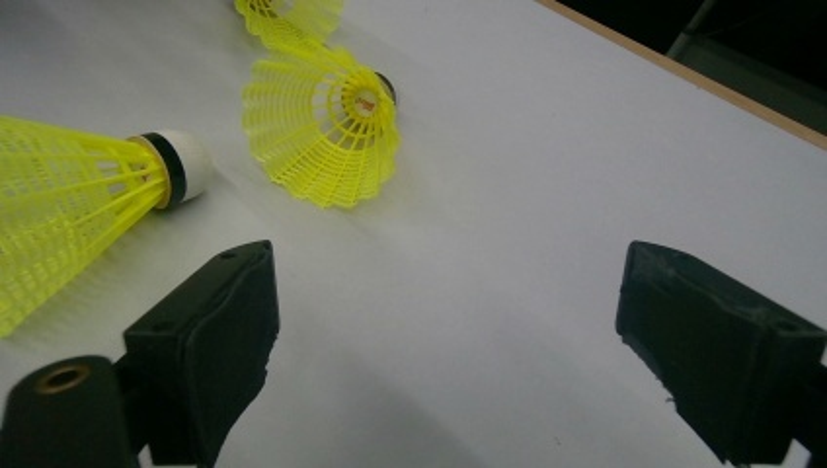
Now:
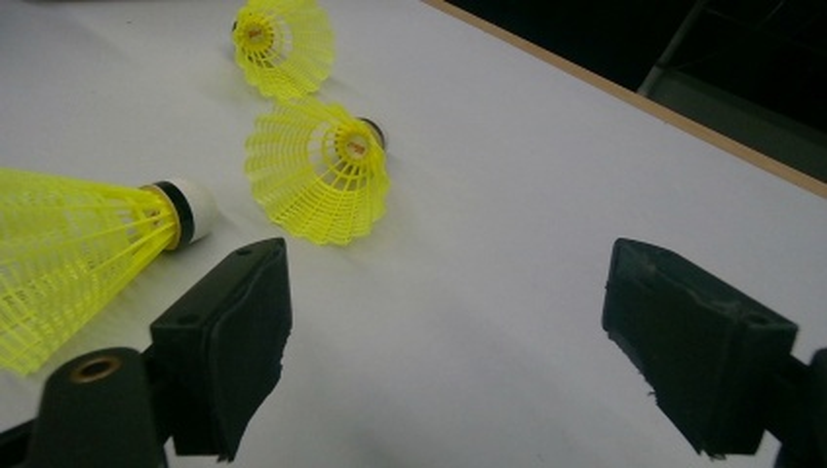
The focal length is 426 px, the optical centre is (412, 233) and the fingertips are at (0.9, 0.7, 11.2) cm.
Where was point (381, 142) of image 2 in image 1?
[392, 98]
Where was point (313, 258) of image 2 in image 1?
[315, 222]
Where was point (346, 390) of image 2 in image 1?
[348, 366]
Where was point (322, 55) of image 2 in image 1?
[330, 5]
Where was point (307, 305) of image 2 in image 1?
[308, 272]
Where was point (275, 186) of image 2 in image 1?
[277, 142]
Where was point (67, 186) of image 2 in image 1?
[38, 132]
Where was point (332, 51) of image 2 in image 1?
[341, 1]
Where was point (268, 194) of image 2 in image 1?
[268, 151]
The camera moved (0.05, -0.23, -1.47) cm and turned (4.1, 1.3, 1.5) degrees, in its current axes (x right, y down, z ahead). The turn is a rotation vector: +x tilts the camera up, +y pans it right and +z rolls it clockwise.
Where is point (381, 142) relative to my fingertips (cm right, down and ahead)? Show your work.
In image 1: (392, 98)
Lens distortion: small
Without the rotation = (392, 98) rotated by (-4.1, -1.3, -1.5) degrees = (380, 131)
Shift in y = 131 - 142 = -11 px
Pixels from centre = 131 - 233 = -102 px
Depth = (focal length * move down - pixels from centre * move ahead) / shift = (426 * (-0.23) - (-102) * (-1.47)) / (-11) = (-97.98 - 149.94) / (-11) = -247.92 / (-11) = 22.5 cm
Right of the camera = (x - centre x) * depth / focal length = (381 - 412) * 22.5 / 426 = -1.6 cm
Down from the camera = (y - centre y) * depth / focal length = (142 - 233) * 22.5 / 426 = -4.8 cm
Offset = (right, down, depth) - fingertips = (-1.6, -4.8, 22.5) - (0.9, 0.7, 11.2) = (-2.5, -5.5, 11.3) cm
If I closed now, would that point be between the fingertips? no
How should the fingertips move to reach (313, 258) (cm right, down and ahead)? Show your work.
In image 1: (315, 222)
Lens distortion: small
Without the rotation = (315, 222) rotated by (-4.1, -1.3, -1.5) degrees = (305, 255)
Shift in x = 305 - 313 = -8 px, too small to triangulate
Depth ≈ 18.4 cm
Right of the camera = (x - centre x) * depth / focal length = (313 - 412) * 18.4 / 426 = -4.3 cm
Down from the camera = (y - centre y) * depth / focal length = (258 - 233) * 18.4 / 426 = 1.1 cm
Offset = (right, down, depth) - fingertips = (-4.3, 1.1, 18.4) - (0.9, 0.7, 11.2) = (-5.2, 0.4, 7.2) cm
If I closed now, would that point be between the fingertips? no
